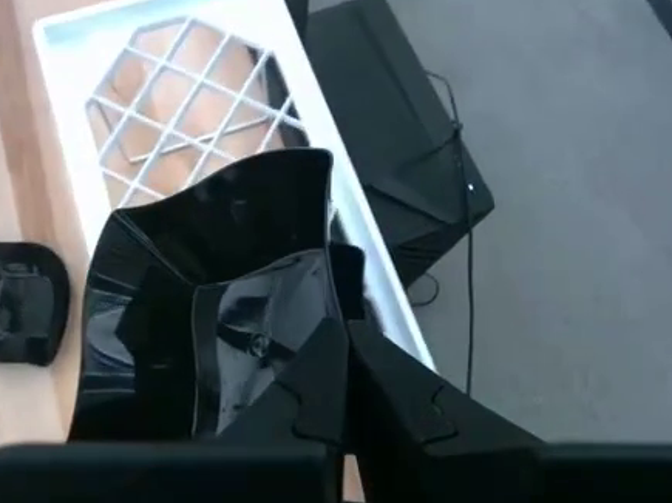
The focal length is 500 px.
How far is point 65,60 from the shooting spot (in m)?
0.26

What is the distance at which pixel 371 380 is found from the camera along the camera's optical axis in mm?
79

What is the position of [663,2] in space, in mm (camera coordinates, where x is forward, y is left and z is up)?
(1627, -1005, 770)

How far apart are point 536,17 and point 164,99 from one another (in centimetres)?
147.9

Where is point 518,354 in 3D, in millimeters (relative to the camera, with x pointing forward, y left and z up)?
(1272, -445, -253)

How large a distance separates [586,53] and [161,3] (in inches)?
62.24

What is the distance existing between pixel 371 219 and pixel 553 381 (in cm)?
117.1

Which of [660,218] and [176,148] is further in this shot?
[660,218]

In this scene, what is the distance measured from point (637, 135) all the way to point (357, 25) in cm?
93.8

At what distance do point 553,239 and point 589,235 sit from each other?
9.9cm

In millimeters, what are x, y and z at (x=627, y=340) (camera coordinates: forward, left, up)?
(1309, -726, -222)

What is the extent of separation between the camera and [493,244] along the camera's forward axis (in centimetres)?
134.7

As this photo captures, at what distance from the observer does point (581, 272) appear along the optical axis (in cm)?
134.8

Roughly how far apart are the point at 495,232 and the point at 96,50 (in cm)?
121.9

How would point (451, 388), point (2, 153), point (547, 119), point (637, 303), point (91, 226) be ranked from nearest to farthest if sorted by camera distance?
point (451, 388) → point (91, 226) → point (2, 153) → point (637, 303) → point (547, 119)

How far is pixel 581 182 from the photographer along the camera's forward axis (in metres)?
1.42

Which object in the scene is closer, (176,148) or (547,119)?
(176,148)

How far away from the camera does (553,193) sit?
55.26 inches

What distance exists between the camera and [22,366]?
0.36 m

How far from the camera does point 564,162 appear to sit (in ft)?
4.71

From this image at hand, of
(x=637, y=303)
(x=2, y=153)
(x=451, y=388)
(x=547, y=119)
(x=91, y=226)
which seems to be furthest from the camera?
(x=547, y=119)

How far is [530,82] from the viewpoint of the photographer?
4.911ft

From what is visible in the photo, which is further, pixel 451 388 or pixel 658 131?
pixel 658 131
